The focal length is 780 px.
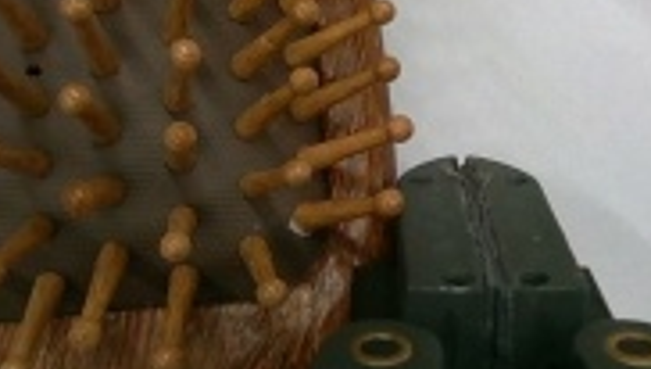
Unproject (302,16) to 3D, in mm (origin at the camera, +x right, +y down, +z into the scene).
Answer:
(-2, -19, 86)

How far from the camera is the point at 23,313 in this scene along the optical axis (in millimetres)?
85

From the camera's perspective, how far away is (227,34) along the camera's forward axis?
0.300ft

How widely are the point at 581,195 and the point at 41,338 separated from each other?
0.078 meters

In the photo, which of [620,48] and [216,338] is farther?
[620,48]

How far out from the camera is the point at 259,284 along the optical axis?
0.080 metres

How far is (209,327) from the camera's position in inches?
3.28

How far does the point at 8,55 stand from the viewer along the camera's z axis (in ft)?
0.302

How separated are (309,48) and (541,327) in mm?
39

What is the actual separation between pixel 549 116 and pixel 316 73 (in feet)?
0.161

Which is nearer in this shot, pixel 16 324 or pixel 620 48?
pixel 16 324

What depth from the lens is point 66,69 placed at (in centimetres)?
9.1

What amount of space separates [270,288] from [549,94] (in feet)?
0.214

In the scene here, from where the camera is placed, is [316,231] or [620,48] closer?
[316,231]

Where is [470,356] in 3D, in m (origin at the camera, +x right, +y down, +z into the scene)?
(0.014, 0.016, 0.073)

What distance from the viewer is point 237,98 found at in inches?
3.52

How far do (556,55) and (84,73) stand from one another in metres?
0.074

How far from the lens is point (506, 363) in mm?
73

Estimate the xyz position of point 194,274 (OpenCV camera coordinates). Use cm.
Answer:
(-1.3, 0.9, 8.3)

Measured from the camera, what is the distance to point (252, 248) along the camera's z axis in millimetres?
82
